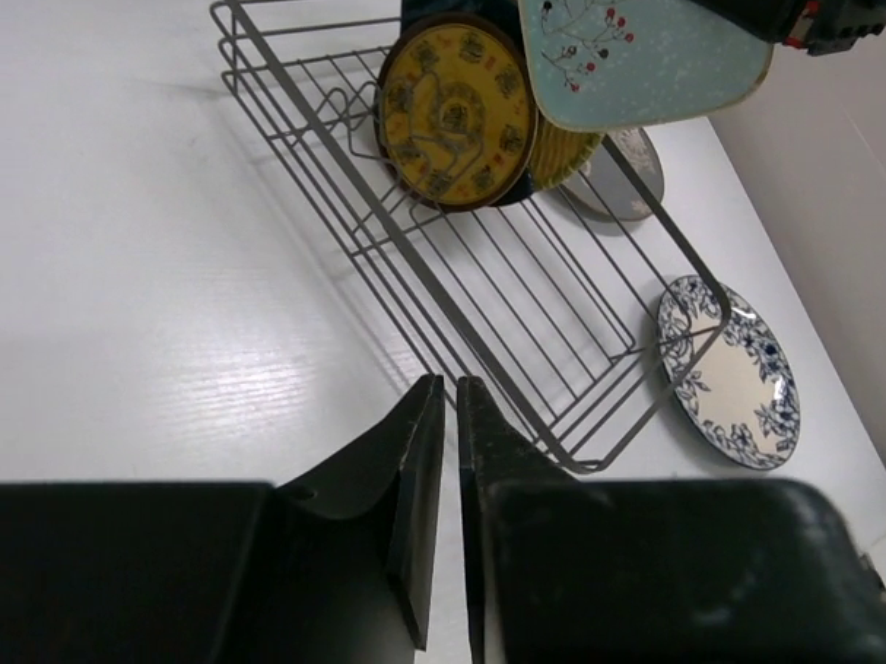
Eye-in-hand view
forward end effector travel left to the pale mint rectangular dish = 24.0 cm.
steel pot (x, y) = No steel pot visible.
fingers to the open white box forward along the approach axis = Not visible.
